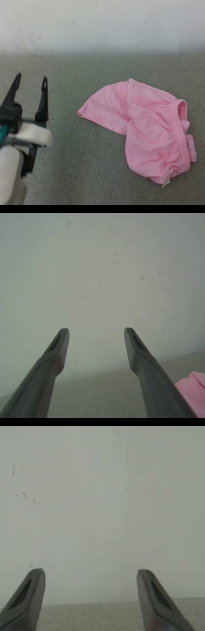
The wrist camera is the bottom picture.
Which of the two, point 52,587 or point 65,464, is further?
point 52,587

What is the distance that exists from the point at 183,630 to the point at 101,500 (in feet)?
1.53

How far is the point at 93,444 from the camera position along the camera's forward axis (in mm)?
494

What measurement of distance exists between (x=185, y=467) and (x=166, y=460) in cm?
4.3

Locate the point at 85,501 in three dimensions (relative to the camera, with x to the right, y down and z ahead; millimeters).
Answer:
(-38, -57, 526)

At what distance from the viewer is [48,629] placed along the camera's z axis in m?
0.38

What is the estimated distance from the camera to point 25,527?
534 mm

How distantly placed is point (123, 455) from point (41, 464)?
0.551 feet

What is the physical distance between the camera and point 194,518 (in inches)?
21.84

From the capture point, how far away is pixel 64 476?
1.664 ft

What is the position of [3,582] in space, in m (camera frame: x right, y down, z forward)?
(-0.242, 0.131, 0.570)

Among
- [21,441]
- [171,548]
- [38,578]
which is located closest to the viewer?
[38,578]

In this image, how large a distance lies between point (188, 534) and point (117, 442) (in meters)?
0.26

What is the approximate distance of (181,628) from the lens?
7.1cm

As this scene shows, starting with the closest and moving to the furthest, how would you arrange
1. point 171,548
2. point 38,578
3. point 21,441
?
point 38,578 < point 21,441 < point 171,548

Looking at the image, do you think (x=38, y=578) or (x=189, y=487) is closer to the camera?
(x=38, y=578)

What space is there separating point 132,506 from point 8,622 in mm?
476

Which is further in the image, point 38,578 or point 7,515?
point 7,515

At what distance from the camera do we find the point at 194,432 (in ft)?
1.64

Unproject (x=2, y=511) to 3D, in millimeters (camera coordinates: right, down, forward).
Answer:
(-218, -35, 520)

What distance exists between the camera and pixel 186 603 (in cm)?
48.4

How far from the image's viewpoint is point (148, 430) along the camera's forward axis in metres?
0.49

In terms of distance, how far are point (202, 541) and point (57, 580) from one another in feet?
1.16
